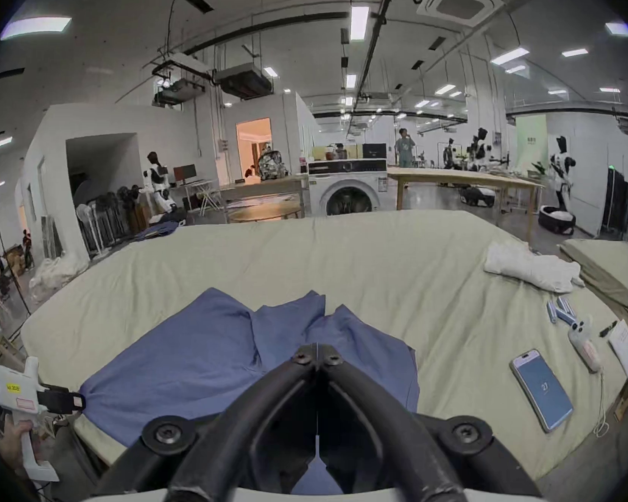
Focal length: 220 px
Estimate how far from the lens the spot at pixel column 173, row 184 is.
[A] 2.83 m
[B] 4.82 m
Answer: B
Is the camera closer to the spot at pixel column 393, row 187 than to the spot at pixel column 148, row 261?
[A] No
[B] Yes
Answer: A
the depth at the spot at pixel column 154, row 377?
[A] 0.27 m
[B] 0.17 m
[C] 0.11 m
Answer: A
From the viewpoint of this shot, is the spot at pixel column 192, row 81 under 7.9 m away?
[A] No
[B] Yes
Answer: B
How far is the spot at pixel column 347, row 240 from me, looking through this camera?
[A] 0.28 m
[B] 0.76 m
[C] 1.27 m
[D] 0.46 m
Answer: B
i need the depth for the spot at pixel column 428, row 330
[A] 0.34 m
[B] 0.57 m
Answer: A
